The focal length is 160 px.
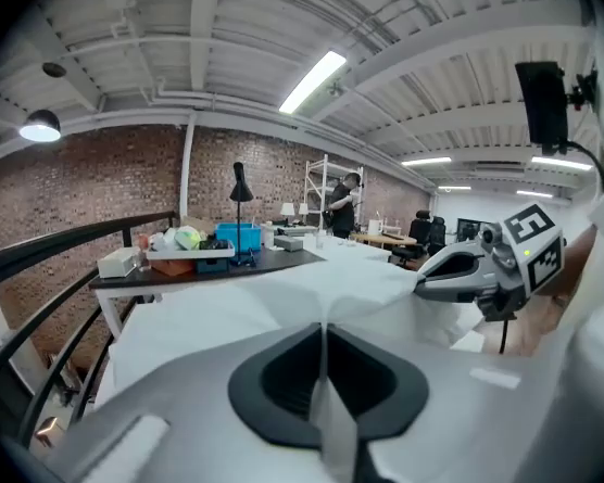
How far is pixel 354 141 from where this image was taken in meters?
3.080

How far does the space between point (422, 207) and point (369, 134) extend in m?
4.384

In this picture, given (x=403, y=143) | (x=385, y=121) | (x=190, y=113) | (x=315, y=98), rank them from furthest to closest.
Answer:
(x=403, y=143)
(x=385, y=121)
(x=315, y=98)
(x=190, y=113)

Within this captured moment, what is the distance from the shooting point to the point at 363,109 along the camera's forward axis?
2.402 m

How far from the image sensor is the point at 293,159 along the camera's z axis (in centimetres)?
303.5

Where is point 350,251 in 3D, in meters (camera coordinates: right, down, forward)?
(0.353, 0.071, 1.166)

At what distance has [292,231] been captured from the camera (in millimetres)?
2363

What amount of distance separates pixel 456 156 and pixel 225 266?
5179 millimetres

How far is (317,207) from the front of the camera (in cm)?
342.6

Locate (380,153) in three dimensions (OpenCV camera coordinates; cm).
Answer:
(187.0, -215.9, 345.8)

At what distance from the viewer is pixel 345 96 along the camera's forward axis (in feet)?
5.726

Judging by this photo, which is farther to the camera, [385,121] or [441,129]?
[385,121]

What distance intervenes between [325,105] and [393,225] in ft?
13.832

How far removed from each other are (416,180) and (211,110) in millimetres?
6325

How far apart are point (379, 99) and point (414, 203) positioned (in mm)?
4610

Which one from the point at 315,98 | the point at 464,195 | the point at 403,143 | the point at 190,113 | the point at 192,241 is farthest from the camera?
the point at 464,195

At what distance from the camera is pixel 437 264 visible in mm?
182

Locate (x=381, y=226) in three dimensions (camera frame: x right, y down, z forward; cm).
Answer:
(113.6, -22.3, 218.3)

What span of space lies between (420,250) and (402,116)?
2588mm

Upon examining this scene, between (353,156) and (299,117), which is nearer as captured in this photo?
(299,117)

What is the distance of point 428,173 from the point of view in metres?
4.507

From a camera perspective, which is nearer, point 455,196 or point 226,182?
point 226,182

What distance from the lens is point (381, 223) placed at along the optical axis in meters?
2.150
